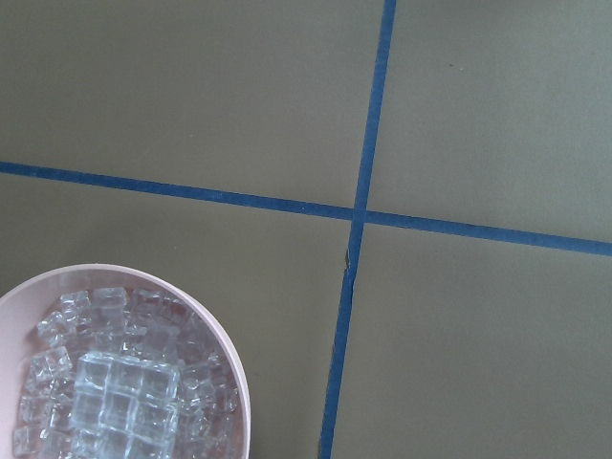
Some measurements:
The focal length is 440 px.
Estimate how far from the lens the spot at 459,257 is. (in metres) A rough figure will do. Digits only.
0.35
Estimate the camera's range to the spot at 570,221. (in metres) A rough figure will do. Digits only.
0.35
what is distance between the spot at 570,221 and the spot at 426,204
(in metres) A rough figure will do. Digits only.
0.11
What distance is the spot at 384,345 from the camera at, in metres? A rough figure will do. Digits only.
0.35
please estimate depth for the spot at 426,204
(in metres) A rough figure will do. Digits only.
0.36
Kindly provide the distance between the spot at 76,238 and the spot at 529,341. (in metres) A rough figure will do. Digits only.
0.38
